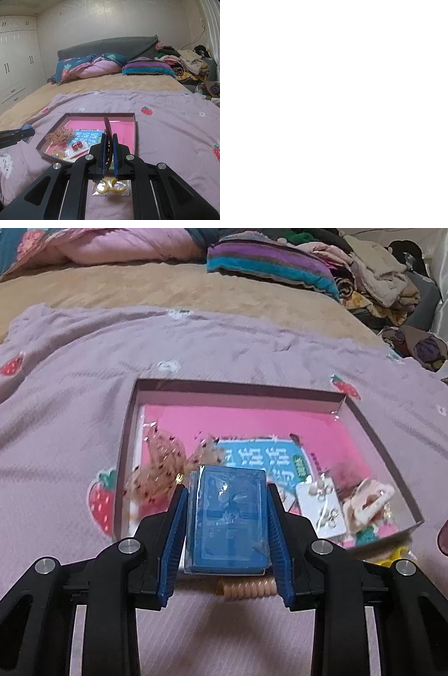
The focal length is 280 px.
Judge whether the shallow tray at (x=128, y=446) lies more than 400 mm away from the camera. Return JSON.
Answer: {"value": false}
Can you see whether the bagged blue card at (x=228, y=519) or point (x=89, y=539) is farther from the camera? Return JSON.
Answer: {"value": "point (x=89, y=539)"}
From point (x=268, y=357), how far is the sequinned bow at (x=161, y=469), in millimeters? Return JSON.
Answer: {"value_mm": 329}
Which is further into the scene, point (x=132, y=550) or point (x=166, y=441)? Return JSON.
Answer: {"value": "point (x=166, y=441)"}
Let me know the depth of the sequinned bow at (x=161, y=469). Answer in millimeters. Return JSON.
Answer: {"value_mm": 247}
